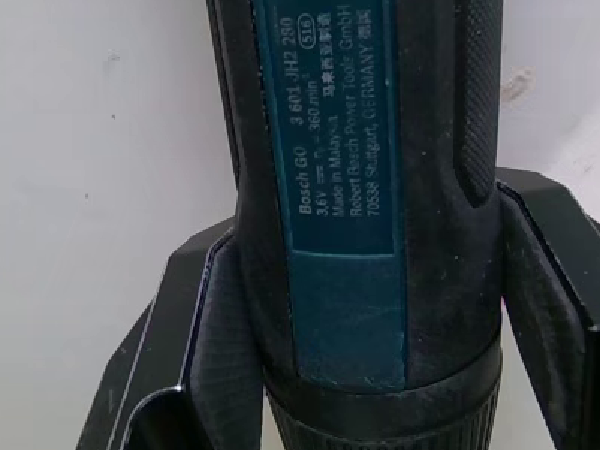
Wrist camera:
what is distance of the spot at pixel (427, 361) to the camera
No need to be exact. about 8 centimeters
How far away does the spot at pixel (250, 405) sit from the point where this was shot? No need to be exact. about 8 centimeters
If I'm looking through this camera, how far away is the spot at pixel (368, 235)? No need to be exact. about 7 centimeters
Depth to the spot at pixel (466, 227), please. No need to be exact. about 7 centimeters
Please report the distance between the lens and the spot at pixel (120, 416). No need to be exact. about 6 centimeters
